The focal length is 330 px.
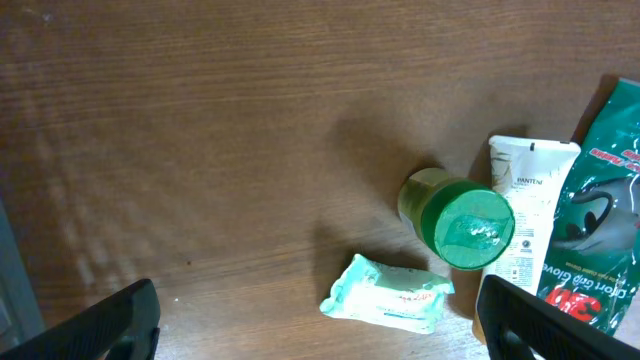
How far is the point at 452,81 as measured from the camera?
301mm

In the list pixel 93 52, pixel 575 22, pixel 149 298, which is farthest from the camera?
pixel 575 22

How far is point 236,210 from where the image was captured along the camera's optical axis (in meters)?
0.307

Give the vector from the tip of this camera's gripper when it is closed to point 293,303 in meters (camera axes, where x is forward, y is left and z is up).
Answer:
(0.240, 0.028, -0.093)

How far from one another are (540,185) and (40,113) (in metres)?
0.444

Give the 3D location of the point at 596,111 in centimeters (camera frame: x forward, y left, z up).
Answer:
(32.1, -27.5, 6.9)

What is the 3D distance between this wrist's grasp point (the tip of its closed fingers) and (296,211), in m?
0.219

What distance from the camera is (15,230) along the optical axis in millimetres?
290

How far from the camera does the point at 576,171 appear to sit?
0.326 meters

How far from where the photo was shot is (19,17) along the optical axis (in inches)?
10.07

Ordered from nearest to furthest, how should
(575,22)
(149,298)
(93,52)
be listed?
1. (149,298)
2. (93,52)
3. (575,22)

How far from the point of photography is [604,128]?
0.317m

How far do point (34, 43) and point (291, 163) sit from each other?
0.230 m

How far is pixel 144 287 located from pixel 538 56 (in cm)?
36.3

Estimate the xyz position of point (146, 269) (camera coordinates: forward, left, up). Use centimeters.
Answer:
(31.1, 16.9, -8.6)

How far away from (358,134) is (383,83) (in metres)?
0.051

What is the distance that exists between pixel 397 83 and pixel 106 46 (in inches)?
9.85

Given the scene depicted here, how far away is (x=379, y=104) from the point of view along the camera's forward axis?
0.299 metres

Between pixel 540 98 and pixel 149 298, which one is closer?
pixel 149 298

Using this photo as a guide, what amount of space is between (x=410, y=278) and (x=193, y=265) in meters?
0.211

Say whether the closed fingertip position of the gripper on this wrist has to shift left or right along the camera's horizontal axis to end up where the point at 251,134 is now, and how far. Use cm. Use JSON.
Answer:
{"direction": "left", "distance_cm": 6.2}

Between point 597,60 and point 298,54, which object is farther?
point 597,60

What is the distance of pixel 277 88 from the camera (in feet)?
0.941

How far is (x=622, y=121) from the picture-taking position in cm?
31.3

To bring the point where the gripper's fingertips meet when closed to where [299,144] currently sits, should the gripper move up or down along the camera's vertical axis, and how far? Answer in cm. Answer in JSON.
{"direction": "up", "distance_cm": 6.7}

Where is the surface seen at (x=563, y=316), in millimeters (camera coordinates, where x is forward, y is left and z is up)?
(71, -54, -30)
